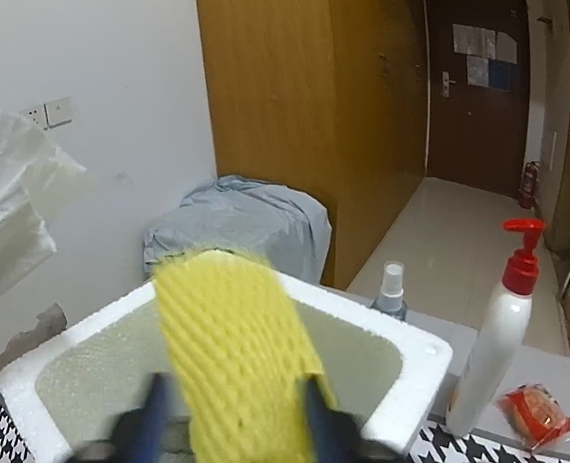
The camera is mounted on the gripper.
Prompt: closer one? the point at column 50, row 371 / the point at column 149, row 235
Use a full sentence.
Response: Of the point at column 50, row 371 and the point at column 149, row 235, the one in front from the camera's view is the point at column 50, row 371.

Prompt: Does the point at column 11, row 390 or the point at column 332, row 34 sit farther from the camera? Use a full sentence.
Response: Measured from the camera, the farther of the point at column 11, row 390 and the point at column 332, row 34 is the point at column 332, row 34.

Prompt: Distance from camera to the point at column 494, row 62 minus distance to the point at column 33, row 208: what is it, in millimeters? Use a full sentence.
Response: Along the viewing axis, the point at column 494, row 62 lies beyond the point at column 33, row 208 by 2623 mm.

Prompt: I'd like the distance from the camera to the point at column 371, row 338. In millimeters, please. Use a full sentence.
Response: Relative to the camera, the point at column 371, row 338 sits at a depth of 175 mm.

